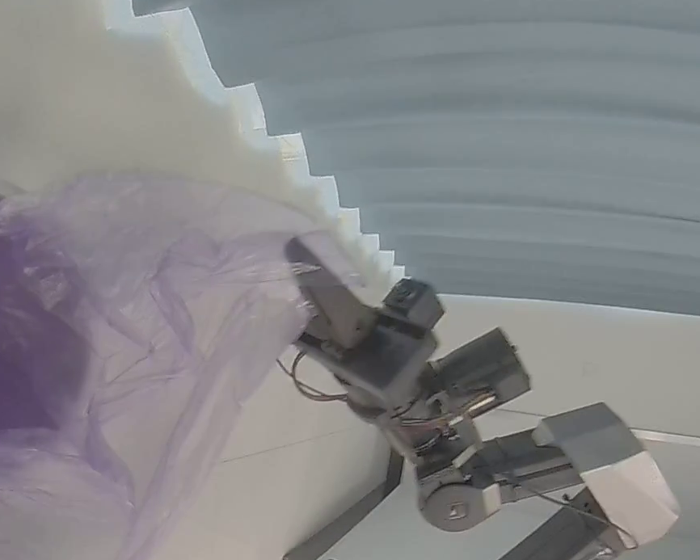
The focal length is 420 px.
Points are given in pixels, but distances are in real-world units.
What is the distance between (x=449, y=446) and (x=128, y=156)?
1.998 feet

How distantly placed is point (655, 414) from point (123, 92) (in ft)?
8.03

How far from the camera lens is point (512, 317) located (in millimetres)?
2105

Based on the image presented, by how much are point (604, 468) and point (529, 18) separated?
57.3cm

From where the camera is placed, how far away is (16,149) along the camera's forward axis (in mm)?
432

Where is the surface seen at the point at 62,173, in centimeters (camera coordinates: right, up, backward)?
(-38.6, 16.1, -49.7)

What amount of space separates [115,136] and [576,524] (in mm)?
780

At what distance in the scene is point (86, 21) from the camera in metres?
0.51

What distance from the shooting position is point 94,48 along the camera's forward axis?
528 millimetres

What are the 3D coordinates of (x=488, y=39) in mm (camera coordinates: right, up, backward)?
(207, 360, -582)

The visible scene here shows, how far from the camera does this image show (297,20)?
0.63 meters

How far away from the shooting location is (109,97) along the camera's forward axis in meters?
0.56

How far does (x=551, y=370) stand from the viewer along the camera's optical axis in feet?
6.62

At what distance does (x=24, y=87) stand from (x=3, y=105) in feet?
0.13

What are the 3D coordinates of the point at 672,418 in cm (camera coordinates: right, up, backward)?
(165.4, -62.8, -176.4)

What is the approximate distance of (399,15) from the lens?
586 mm

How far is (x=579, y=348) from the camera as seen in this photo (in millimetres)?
1982

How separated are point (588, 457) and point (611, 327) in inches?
76.88
